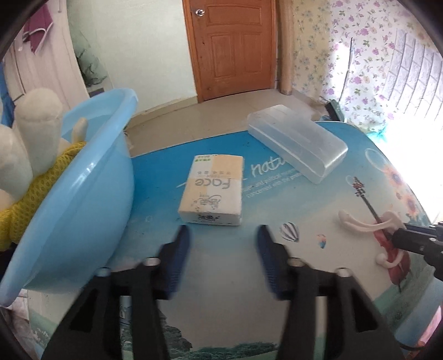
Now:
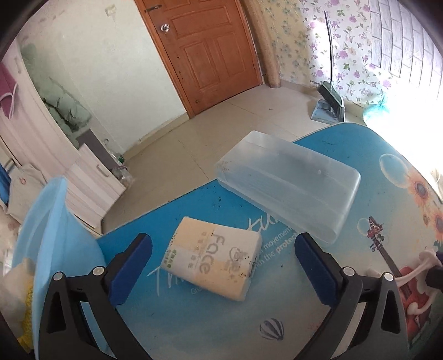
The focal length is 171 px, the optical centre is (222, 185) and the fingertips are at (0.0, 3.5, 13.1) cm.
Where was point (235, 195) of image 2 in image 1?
[259, 142]
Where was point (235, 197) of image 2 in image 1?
[259, 143]
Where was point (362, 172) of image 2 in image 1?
[351, 151]
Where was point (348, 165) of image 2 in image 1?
[340, 139]
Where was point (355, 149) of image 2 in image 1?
[347, 137]
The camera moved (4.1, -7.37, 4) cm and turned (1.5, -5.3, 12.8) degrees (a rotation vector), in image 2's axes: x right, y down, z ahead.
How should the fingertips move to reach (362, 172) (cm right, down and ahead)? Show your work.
In image 1: (351, 151)
Lens distortion: too large to triangulate
Depth by eye ≈ 13.6 cm
Right of the camera ≈ 15.0 cm
Down from the camera ≈ -1.4 cm
Offset = (right, down, depth) − fingertips = (15.0, -1.4, 13.6) − (0.0, 3.5, 13.1) = (15.0, -4.9, 0.5) cm
Would closing now pinch that exact spot? no
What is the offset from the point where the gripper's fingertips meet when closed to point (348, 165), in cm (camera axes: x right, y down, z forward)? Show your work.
In image 1: (340, 139)
Lens distortion: too large to triangulate
Depth by eye ≈ 13.7 cm
Right of the camera ≈ 12.7 cm
Down from the camera ≈ -2.0 cm
Offset = (right, down, depth) − fingertips = (12.7, -2.0, 13.7) − (0.0, 3.5, 13.1) = (12.7, -5.5, 0.6) cm
Would closing now pinch that exact spot? no
